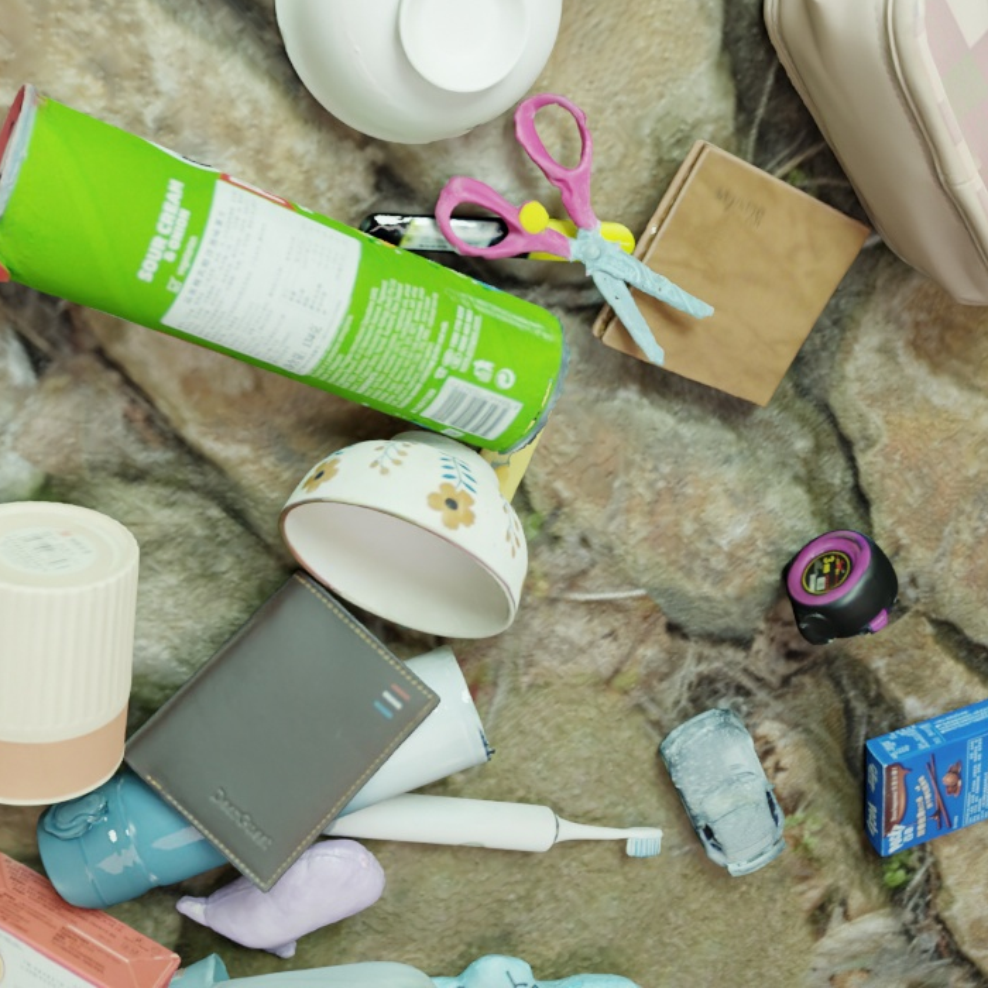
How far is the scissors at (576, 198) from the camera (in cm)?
56.0
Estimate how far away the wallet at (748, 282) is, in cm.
60.5
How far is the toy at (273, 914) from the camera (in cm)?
70.4
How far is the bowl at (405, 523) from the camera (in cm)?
58.8
